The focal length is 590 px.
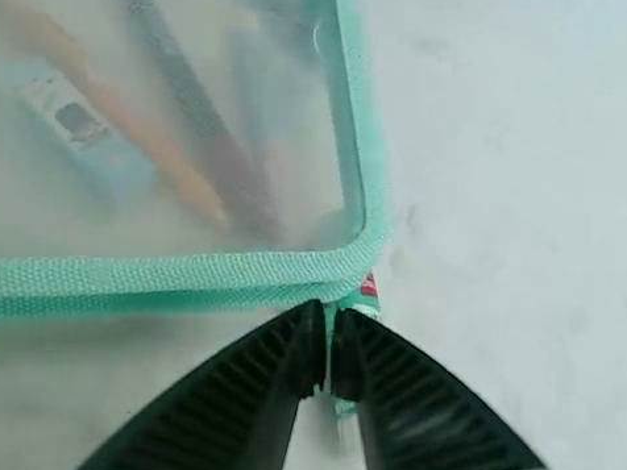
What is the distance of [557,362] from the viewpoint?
22.5 cm

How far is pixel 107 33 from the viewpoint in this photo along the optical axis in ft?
0.78

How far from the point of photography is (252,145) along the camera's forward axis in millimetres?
233

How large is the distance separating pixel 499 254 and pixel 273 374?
0.16 m

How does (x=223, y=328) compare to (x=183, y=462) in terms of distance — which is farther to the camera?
(x=223, y=328)

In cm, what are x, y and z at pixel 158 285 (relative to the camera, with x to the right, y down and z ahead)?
(-3.9, 1.3, 15.4)

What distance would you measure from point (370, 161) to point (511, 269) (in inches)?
3.66

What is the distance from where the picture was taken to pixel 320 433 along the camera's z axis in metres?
0.19

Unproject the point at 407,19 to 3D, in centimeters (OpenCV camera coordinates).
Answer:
(4.8, -10.9, 29.7)

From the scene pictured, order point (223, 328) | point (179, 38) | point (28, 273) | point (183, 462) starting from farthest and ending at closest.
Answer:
1. point (179, 38)
2. point (223, 328)
3. point (28, 273)
4. point (183, 462)

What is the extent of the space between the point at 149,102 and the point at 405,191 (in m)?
0.11

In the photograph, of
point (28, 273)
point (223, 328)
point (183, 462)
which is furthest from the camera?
point (223, 328)

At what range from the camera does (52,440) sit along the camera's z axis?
0.547 ft

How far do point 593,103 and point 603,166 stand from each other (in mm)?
43

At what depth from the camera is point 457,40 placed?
30.1 centimetres

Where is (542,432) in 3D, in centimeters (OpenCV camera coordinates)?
(8.2, 7.1, 21.0)

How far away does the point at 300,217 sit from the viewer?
8.80 inches

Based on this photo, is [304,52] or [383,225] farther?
[304,52]

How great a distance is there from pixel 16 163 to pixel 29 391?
0.07m

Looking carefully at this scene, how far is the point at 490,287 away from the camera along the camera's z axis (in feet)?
0.77

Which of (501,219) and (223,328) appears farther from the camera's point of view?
(501,219)

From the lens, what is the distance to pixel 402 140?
0.845 ft

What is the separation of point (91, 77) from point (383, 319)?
0.14 m
